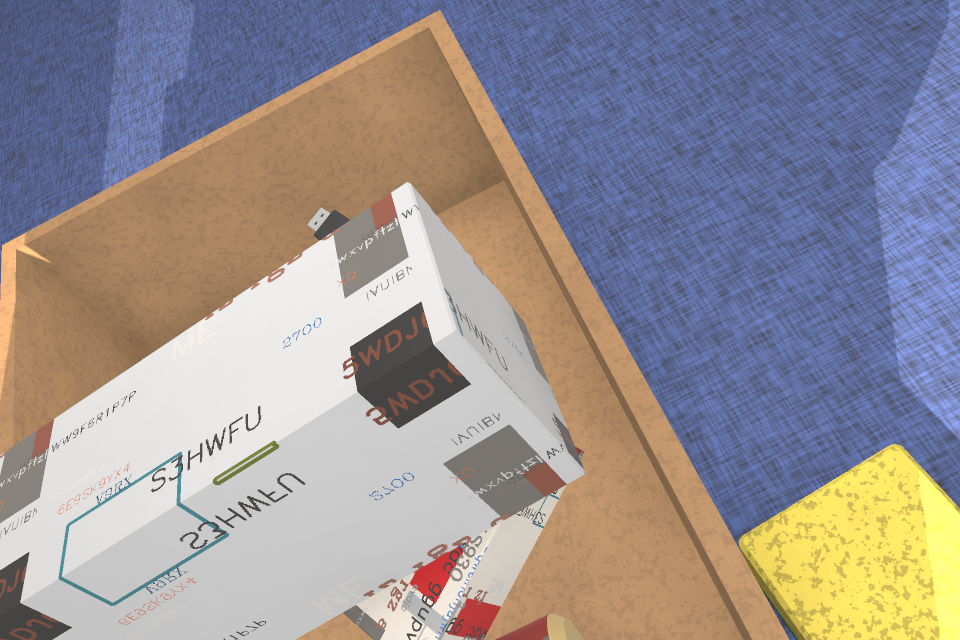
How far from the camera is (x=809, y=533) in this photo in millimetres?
348

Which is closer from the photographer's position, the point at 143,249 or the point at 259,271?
the point at 143,249

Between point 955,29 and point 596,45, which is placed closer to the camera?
point 955,29

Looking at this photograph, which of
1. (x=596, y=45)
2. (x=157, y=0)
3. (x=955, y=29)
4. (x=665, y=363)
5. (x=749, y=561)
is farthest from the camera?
(x=157, y=0)

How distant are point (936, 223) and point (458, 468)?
29.0cm

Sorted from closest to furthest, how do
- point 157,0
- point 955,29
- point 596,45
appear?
1. point 955,29
2. point 596,45
3. point 157,0

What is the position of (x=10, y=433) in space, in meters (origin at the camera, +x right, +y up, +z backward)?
(-0.205, -0.050, -0.401)

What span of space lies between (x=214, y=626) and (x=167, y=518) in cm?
5.7

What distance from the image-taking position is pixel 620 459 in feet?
1.39

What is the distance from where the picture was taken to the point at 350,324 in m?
0.27

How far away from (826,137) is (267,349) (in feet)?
1.11

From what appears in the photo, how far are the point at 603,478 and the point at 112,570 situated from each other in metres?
0.22

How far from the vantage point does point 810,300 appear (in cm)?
43.8

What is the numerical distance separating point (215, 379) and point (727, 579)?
0.17 meters

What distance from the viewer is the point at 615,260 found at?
49.1 cm

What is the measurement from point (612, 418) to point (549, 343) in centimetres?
5.7

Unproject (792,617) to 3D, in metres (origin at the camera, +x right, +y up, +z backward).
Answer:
(0.114, -0.109, -0.336)

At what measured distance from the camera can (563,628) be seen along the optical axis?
0.33 meters

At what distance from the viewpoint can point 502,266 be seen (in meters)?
0.51

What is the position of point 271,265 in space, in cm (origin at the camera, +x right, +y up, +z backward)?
(-12.3, 3.2, -53.9)

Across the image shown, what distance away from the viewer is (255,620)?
0.30 metres

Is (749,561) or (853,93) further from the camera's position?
(853,93)

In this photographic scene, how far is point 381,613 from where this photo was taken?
0.32 m
